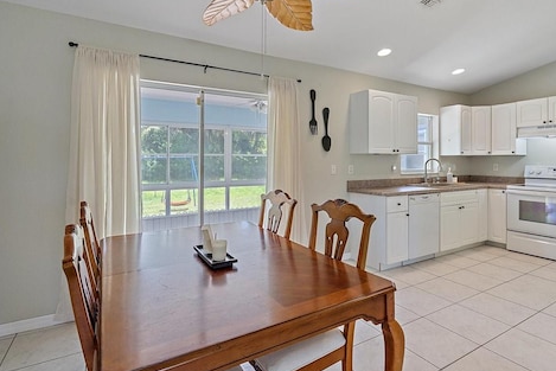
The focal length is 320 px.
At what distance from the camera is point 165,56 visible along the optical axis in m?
2.97

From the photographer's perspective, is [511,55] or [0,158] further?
[511,55]

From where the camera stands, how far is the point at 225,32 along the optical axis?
301cm

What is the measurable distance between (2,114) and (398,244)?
3.88 m

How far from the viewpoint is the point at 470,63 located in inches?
160

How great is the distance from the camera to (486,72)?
4.45 m

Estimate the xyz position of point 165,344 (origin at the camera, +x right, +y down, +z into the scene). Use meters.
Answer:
(-0.32, 0.45, 0.96)

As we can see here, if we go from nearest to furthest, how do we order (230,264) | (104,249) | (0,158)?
(230,264)
(104,249)
(0,158)

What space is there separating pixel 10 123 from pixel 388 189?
389 centimetres

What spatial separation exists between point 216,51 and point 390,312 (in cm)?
290

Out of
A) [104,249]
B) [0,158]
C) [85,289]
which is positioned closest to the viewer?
[85,289]

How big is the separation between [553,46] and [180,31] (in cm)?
460

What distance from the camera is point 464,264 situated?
3816mm

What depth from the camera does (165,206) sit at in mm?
3201

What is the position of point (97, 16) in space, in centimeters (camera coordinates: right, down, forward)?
(-147, -141, 266)

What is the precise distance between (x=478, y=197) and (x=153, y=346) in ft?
15.6

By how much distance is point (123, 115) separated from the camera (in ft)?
9.12

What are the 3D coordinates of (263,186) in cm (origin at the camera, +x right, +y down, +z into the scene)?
(-14, 0, 362)

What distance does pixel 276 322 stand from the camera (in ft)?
3.48

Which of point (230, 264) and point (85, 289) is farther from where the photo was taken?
point (230, 264)

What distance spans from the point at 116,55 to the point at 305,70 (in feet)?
6.48

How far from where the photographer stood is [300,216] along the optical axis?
3633mm

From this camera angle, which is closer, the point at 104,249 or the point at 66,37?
the point at 104,249
